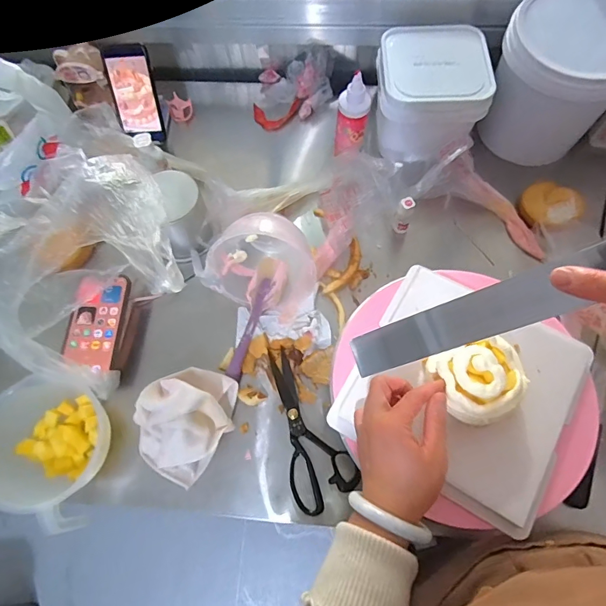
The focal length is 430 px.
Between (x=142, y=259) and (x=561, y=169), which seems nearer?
(x=142, y=259)

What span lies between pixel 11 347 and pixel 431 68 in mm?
736

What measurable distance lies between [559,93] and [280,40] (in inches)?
19.41

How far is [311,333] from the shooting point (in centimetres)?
63.7

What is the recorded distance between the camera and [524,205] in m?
0.706

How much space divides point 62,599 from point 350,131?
1.374 m

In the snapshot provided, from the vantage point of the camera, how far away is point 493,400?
16.85 inches

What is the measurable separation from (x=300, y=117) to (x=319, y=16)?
0.168m

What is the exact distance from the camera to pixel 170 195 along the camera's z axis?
0.640 m

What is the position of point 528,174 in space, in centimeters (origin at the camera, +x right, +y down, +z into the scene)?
(42.9, -24.4, 81.2)

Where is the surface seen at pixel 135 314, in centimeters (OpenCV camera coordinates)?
(-26.5, 1.8, 67.8)

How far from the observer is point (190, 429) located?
21.82 inches

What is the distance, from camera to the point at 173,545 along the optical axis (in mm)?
1188

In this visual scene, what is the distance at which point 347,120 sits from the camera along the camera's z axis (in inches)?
26.51

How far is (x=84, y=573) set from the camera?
1.163 meters

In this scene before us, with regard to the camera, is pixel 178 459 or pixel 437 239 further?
pixel 437 239

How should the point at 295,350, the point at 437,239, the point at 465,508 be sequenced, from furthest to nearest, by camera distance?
the point at 437,239, the point at 295,350, the point at 465,508

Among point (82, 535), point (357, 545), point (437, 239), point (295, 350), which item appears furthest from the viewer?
point (82, 535)

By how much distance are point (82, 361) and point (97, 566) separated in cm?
87.0

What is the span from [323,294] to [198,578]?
3.226 feet

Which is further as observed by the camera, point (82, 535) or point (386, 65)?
point (82, 535)

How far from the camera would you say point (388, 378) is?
0.430 m

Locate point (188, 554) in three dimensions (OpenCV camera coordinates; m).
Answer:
(-0.319, 0.701, 1.192)
